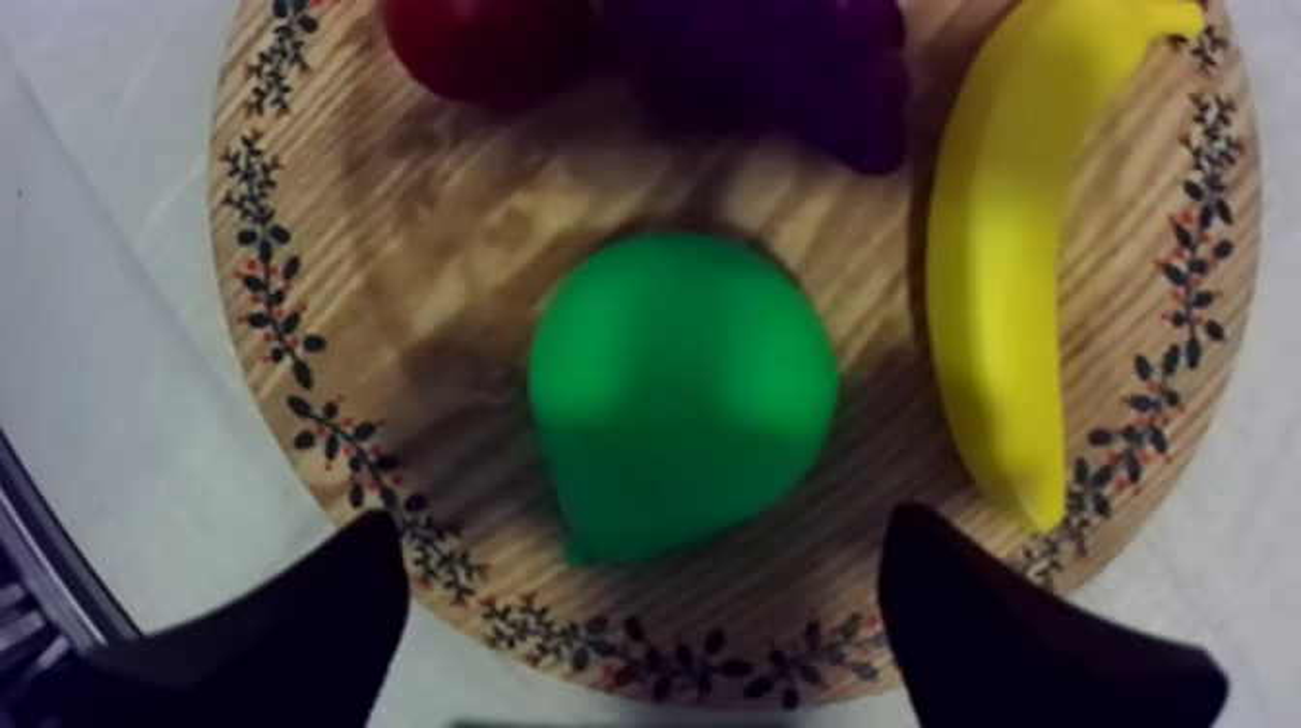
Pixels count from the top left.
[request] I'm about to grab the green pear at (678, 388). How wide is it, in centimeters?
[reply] About 6 cm.
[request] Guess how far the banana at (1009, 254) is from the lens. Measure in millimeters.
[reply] The banana at (1009, 254) sits about 148 mm away.
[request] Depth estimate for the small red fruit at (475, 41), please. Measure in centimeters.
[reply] The depth is 15 cm.
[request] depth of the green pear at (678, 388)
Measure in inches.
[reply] Around 5 in.
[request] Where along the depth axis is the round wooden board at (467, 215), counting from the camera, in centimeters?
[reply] 19 cm from the camera.
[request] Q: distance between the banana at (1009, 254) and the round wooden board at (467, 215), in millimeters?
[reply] That's roughly 134 mm.
